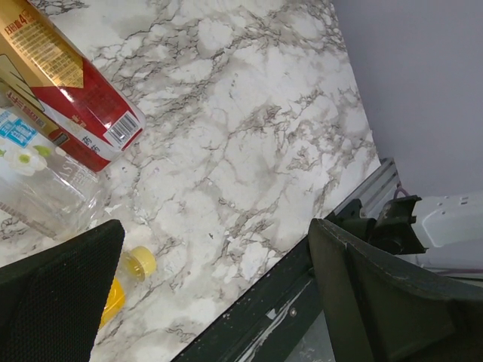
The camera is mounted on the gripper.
For alignment with the yellow bottle, what lateral step should the arm take in cm? Reply in plain English.
7.9 cm to the left, more or less.
How far forward is the yellow bottle, measured from the fingertips along where the gripper points in cm? Reply in plain English.
Around 5.8 cm forward.
